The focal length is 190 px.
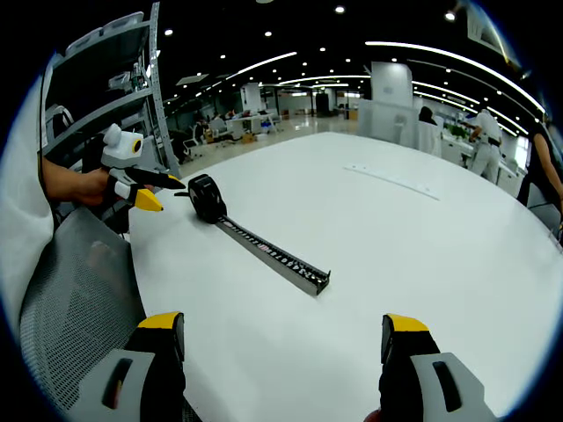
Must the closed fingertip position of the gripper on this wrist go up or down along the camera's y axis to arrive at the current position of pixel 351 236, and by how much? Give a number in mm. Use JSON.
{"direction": "up", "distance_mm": 40}

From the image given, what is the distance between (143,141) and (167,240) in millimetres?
1116

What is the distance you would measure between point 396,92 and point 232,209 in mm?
4598

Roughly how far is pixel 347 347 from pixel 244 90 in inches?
256.42

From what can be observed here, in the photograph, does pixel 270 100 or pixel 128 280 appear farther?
pixel 270 100

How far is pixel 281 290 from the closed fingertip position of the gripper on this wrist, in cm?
8.2

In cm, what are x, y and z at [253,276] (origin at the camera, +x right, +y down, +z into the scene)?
(-3.8, 6.8, 22.6)

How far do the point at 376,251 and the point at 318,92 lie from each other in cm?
654.1

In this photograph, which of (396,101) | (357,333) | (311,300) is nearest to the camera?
(357,333)

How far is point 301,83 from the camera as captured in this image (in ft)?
16.45

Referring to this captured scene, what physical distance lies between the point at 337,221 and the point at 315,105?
631.7cm

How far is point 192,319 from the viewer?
6.94 inches

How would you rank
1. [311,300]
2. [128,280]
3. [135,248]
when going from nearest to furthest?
[311,300] → [128,280] → [135,248]

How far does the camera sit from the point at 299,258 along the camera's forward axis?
0.763ft

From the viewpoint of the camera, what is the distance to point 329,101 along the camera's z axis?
16.449ft

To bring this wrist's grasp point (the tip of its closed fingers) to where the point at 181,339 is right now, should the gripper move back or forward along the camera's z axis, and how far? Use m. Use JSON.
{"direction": "back", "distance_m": 0.041}

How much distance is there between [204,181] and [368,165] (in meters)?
0.44

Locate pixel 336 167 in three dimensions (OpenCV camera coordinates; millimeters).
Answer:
(147, -154, 495)

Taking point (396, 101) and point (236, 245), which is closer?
point (236, 245)

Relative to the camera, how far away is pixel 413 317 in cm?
14.9

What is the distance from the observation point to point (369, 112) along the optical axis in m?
1.00

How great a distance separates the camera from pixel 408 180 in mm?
397

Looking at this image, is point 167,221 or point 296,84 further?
point 296,84

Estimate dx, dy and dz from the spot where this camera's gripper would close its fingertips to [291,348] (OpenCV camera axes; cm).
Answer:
(0.3, 5.9, 2.3)

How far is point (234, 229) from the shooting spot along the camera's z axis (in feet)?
1.02

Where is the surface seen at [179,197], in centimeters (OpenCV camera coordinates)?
(-31.4, -7.4, 49.1)

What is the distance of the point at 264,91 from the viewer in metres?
5.00
